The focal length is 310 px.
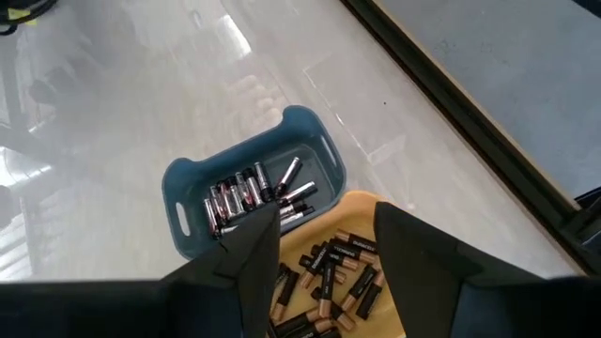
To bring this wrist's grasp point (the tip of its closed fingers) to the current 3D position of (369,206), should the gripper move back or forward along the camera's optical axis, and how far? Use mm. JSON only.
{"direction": "forward", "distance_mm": 145}

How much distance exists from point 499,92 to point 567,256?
3.985 ft

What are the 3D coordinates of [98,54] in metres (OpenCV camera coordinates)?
(-0.307, -0.175, 0.461)

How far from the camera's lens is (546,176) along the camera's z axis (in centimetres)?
26.4

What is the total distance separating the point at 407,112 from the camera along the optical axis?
32.6 centimetres

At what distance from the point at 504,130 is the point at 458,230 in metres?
0.108

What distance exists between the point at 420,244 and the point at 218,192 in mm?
272

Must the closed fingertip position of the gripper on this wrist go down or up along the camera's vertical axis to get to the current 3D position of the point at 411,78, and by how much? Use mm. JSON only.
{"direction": "up", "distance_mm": 121}

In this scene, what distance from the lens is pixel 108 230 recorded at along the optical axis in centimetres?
33.8

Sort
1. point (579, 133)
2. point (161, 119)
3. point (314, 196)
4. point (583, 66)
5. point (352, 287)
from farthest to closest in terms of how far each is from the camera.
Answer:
point (583, 66), point (579, 133), point (161, 119), point (314, 196), point (352, 287)

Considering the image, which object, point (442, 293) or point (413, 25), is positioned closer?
point (442, 293)

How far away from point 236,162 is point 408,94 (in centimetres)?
20.3

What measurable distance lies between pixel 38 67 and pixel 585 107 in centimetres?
165.6

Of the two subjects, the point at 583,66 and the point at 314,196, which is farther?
the point at 583,66

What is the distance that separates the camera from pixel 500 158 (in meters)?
0.279

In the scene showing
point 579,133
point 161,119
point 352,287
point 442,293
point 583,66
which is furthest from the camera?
point 583,66

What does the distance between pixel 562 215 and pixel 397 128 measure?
15.8 cm

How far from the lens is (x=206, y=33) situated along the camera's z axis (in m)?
0.435

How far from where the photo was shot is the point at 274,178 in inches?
12.60

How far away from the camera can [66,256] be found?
1.098 feet

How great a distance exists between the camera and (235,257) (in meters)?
0.066

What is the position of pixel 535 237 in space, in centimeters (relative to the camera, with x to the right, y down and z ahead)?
(20.4, 5.8, 25.8)

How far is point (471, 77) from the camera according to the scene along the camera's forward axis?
127.9 cm

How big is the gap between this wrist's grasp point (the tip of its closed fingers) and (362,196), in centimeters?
13.9

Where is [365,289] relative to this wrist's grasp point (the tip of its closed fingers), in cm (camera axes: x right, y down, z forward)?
(4.8, 8.6, 15.3)

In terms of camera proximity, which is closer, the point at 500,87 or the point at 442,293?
the point at 442,293

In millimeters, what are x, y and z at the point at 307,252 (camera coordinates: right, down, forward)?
(8, 77, 281)
